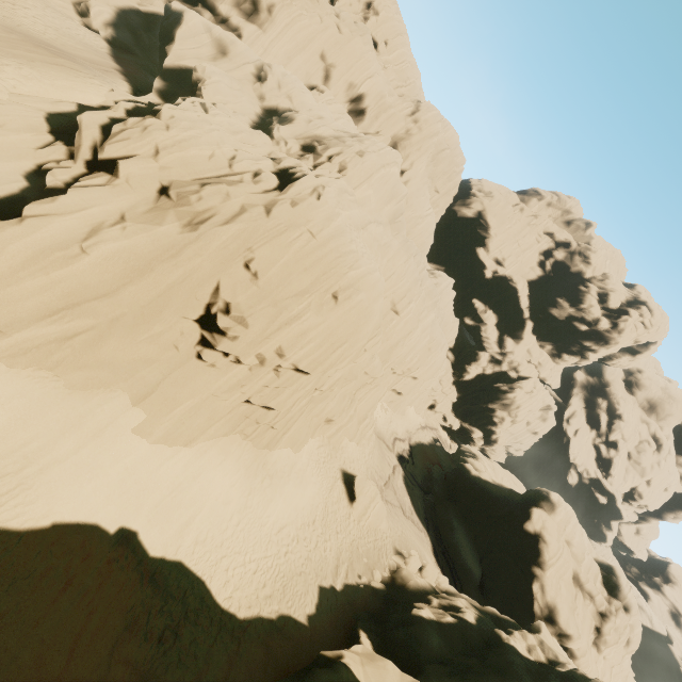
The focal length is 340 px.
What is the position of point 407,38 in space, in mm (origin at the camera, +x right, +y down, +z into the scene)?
(8740, -39646, 44750)

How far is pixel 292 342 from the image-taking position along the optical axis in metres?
14.3

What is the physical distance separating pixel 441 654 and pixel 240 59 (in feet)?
126

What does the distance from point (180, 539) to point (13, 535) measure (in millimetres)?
5563

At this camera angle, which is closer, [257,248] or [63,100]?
[257,248]

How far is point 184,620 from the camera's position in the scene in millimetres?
12039

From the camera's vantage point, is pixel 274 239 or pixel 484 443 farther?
pixel 484 443

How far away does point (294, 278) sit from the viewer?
1448 centimetres

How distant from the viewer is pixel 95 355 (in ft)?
37.1

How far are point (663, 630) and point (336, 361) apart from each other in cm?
7620

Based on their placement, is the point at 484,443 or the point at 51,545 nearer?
the point at 51,545

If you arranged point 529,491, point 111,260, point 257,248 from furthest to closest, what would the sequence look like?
point 529,491, point 257,248, point 111,260

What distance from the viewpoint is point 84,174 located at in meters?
13.1

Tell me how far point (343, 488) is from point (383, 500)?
5.42m

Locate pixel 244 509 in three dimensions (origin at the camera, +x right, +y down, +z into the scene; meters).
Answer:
(-4.64, 8.12, 16.39)

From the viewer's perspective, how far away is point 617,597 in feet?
96.3

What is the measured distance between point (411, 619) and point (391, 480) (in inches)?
559

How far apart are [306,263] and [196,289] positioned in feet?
15.0

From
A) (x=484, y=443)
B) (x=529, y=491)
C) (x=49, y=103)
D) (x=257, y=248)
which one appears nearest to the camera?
(x=257, y=248)

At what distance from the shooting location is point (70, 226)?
10.6 metres

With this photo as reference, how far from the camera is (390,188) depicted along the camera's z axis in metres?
25.8

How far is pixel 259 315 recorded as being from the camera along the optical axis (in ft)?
44.4

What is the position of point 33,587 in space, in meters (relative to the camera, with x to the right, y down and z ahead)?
(-7.90, 6.34, 8.77)
